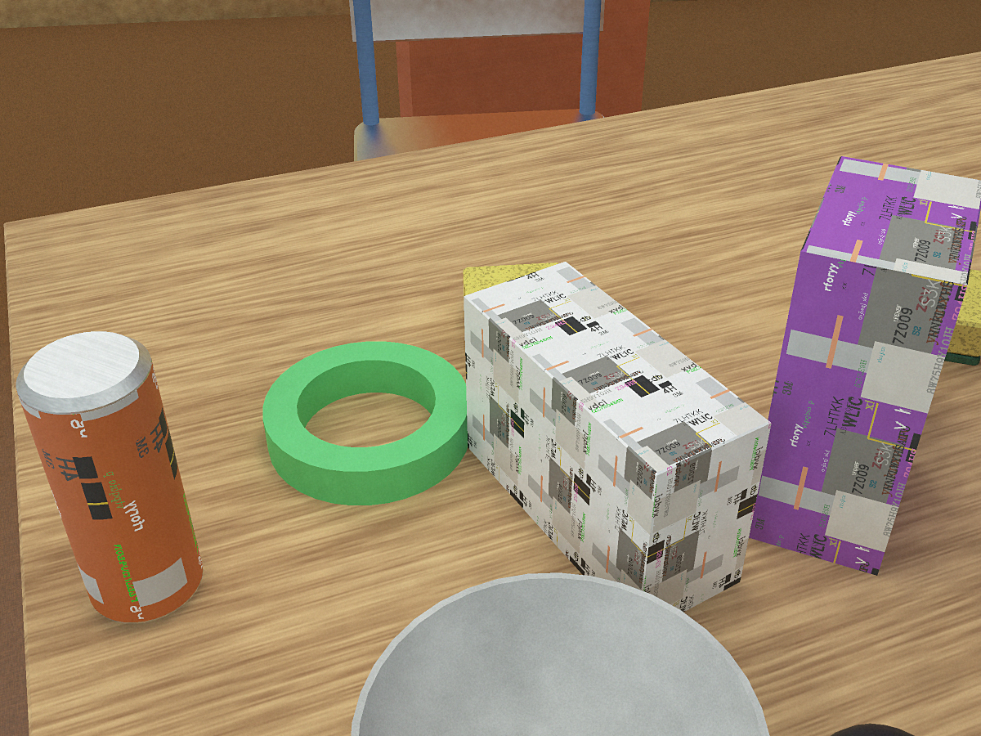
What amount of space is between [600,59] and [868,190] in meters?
1.827

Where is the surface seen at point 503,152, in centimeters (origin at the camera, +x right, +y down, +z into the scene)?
(1.0, -17.8, 88.6)

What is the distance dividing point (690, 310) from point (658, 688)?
0.311 metres

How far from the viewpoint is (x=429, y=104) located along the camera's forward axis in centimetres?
213.3

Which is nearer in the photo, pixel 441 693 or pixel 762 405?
pixel 441 693

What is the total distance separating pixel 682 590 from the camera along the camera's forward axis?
0.489 m

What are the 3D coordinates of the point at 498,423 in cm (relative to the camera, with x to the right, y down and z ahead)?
(0.4, 2.8, 54.8)

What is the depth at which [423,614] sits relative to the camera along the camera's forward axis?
0.445 metres

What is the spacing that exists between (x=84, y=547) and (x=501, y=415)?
0.204 meters

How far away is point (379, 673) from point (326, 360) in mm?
239

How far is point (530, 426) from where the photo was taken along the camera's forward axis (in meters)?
0.516

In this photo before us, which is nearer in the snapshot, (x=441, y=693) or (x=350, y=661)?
(x=441, y=693)

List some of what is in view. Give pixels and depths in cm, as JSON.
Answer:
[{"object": "can", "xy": [113, 473], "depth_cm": 44.0}]

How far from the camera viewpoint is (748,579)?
1.698 ft

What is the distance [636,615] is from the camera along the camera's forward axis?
1.493 feet

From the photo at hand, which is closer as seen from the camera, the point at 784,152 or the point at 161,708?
the point at 161,708

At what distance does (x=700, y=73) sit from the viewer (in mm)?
3213

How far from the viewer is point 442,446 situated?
0.561 meters
